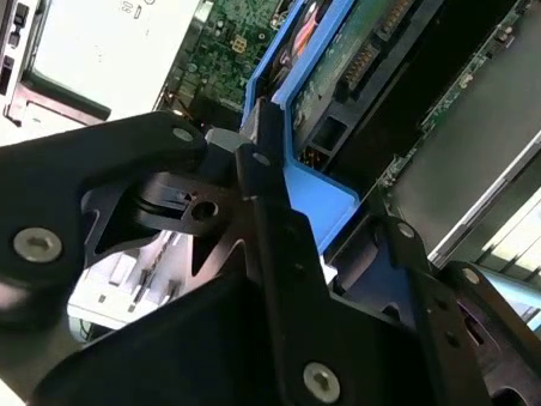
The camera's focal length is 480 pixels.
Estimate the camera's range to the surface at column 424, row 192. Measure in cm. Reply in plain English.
It's 43.4 cm away.
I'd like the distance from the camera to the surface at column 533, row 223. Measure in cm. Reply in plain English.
56.1 cm, roughly.
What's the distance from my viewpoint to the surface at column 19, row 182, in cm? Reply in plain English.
I'd estimate 7.5 cm.
